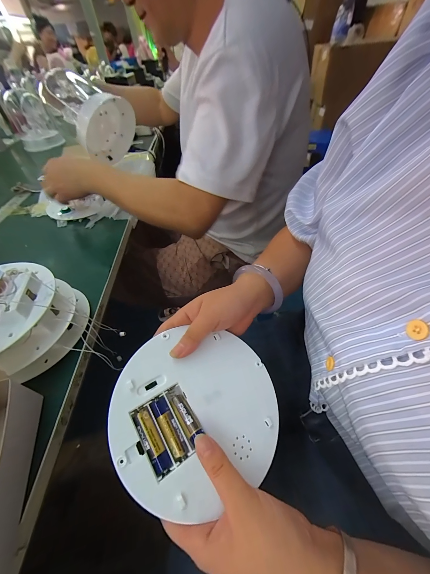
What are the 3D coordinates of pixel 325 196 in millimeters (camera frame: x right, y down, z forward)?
(119, -97, 244)

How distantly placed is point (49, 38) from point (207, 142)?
261.3cm

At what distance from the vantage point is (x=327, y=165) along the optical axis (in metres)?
0.229

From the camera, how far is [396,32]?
1.432m

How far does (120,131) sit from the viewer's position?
0.570 metres

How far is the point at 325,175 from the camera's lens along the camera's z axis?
9.29 inches

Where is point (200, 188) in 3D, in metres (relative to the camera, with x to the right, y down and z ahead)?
(-0.022, -0.152, 0.351)

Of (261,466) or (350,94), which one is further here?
(350,94)

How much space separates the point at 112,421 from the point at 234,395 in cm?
10.9

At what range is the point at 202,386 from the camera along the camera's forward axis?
0.715ft

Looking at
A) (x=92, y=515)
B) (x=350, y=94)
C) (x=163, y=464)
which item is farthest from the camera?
(x=350, y=94)

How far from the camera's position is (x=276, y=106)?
1.099 feet

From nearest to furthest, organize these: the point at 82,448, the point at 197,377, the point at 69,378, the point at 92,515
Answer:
the point at 197,377
the point at 69,378
the point at 92,515
the point at 82,448

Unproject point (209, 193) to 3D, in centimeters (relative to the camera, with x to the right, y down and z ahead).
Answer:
(-0.8, -14.7, 35.6)

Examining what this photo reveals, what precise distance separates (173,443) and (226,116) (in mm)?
400

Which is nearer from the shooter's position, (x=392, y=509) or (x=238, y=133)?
(x=392, y=509)

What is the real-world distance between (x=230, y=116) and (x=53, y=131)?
887 mm

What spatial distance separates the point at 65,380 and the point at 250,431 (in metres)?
0.212

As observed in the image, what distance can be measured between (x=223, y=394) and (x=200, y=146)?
13.39 inches

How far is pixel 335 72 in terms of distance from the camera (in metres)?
1.427

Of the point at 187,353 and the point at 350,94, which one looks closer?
the point at 187,353

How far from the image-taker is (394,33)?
144.2 centimetres

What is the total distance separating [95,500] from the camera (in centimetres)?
53.0
